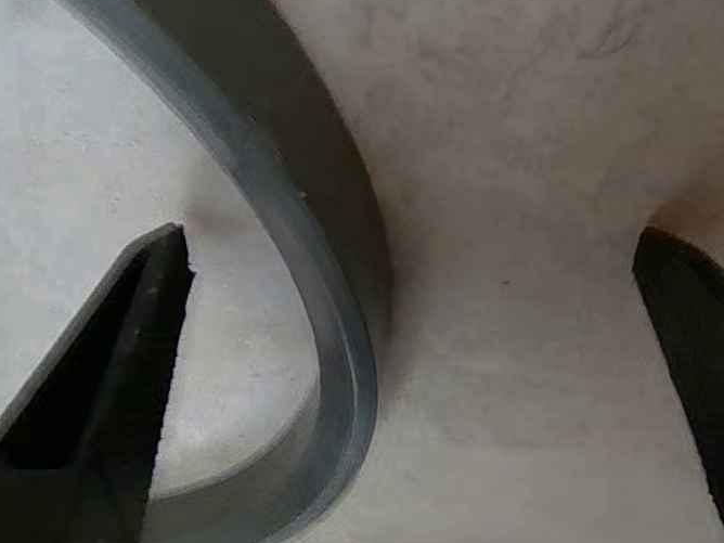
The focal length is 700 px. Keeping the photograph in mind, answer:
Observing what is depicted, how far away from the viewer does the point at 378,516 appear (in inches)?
8.71

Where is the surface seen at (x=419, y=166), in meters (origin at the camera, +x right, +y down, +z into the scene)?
(0.010, -0.019, 0.130)

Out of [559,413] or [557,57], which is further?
[559,413]

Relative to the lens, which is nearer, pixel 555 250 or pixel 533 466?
pixel 555 250

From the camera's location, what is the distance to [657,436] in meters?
0.175

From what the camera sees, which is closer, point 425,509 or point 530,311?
point 530,311

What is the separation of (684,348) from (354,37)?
72 millimetres

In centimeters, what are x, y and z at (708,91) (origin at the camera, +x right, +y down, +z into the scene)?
(5.6, -2.9, 11.3)

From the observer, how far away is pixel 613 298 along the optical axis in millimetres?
146

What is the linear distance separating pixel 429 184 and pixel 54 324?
0.334 ft

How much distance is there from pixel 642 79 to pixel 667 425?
0.095 metres

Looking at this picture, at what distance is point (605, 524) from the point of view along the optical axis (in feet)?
0.684

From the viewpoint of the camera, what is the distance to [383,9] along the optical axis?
0.111 metres

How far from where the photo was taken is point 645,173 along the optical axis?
0.125 meters

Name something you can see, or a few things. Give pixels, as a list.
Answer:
- ring (338,322)

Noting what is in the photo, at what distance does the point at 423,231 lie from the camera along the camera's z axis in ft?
0.460

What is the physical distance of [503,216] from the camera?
135mm

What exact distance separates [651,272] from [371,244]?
0.053 m
